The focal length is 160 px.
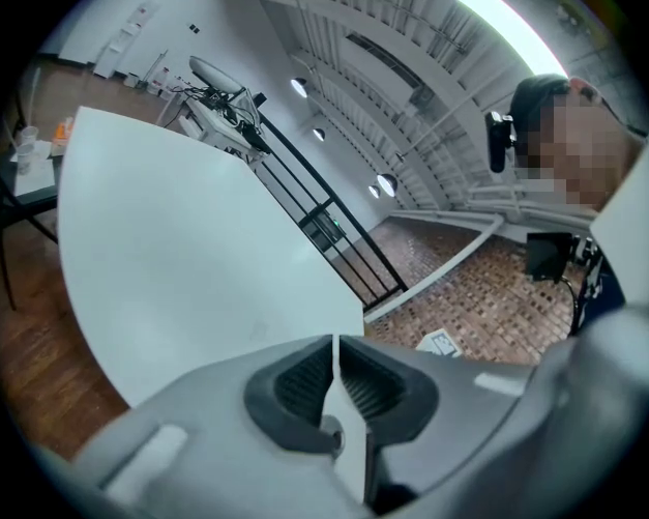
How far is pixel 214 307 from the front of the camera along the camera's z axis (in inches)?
6.53

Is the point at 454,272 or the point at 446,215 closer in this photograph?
the point at 454,272

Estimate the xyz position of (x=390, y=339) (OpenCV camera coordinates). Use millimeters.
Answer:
(698, 845, 1470)

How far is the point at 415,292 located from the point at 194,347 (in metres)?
1.918

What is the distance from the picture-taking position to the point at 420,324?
4.384ft

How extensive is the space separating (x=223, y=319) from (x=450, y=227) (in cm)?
303.6

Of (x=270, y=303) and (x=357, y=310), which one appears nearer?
(x=270, y=303)

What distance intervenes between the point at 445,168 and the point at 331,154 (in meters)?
3.107

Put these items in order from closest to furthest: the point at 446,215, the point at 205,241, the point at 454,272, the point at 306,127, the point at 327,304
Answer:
the point at 205,241, the point at 327,304, the point at 454,272, the point at 446,215, the point at 306,127

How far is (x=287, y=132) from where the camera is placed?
151.77 inches

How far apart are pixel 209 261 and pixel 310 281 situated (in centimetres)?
24.6

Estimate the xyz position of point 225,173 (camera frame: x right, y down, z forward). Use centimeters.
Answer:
(-27.2, -23.5, 35.6)

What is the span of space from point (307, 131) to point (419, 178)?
11.265 ft

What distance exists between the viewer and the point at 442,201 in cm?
260.5

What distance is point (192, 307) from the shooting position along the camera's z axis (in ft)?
0.463

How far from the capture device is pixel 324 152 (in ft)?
13.199

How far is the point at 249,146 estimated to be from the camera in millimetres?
793

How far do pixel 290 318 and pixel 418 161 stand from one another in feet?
11.424

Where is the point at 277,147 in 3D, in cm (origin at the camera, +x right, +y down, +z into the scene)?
(-137.4, -328.1, 391.8)

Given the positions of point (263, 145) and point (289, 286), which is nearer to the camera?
point (289, 286)

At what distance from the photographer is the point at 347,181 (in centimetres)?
423.0

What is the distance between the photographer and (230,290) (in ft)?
0.651

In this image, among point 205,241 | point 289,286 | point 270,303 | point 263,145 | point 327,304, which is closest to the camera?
point 205,241
